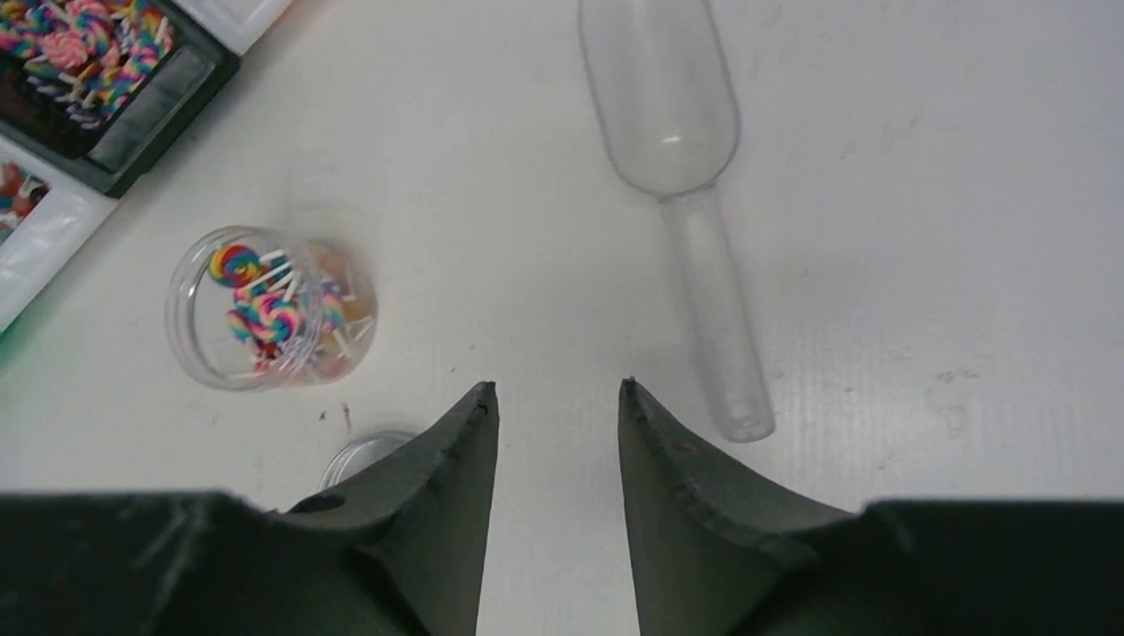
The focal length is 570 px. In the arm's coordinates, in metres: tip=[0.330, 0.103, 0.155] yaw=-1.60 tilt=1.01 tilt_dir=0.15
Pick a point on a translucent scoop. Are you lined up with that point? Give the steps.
Translucent scoop: at (662, 89)
Spot straight below the gripper: (636, 387)
Gap right in the image ≈ 0.016 m
Gap up in the image ≈ 0.153 m
Image right, in the arm's axes = (cos(yaw), sin(yaw)) = (cos(-1.60), sin(-1.60)) = (-0.029, -1.000)
Image up, in the arm's axes = (-sin(yaw), cos(yaw)) = (1.000, -0.029)
Move = gap right * image right + gap up * image up = 0.016 * (-0.029, -1.000) + 0.153 * (1.000, -0.029) = (0.153, -0.020) m
Target = tip + move = (0.330, 0.103) + (0.153, -0.020) = (0.483, 0.083) m
Distance to move = sqrt(0.153^2 + (-0.020)^2) = 0.154 m
Lined up (within 0.02 m)? 0.154 >= 0.02, so no
